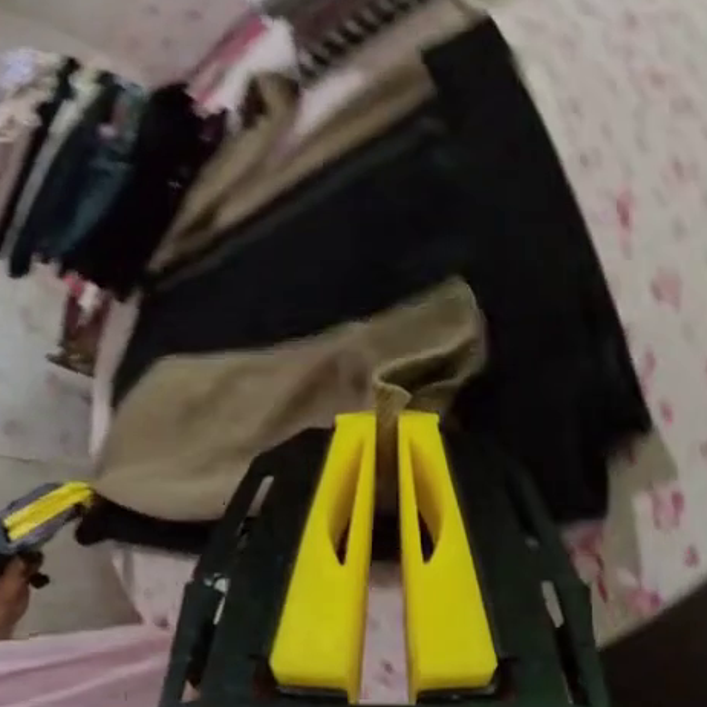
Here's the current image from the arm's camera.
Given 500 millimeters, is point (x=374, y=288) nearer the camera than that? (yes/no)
Yes.

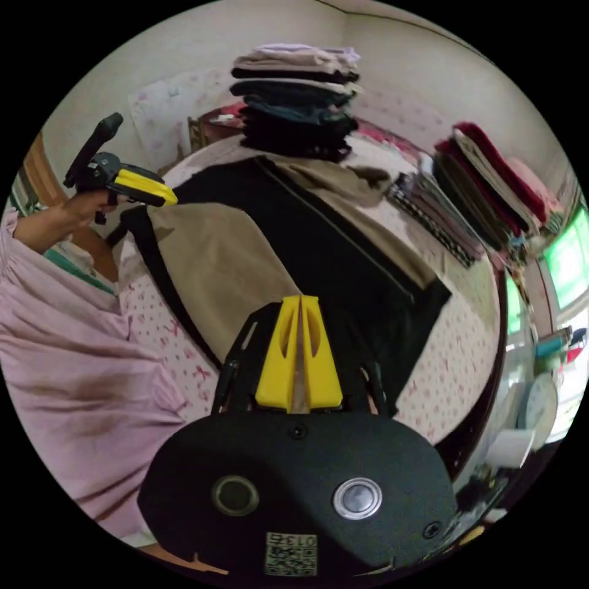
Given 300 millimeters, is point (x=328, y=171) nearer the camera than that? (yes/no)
No.

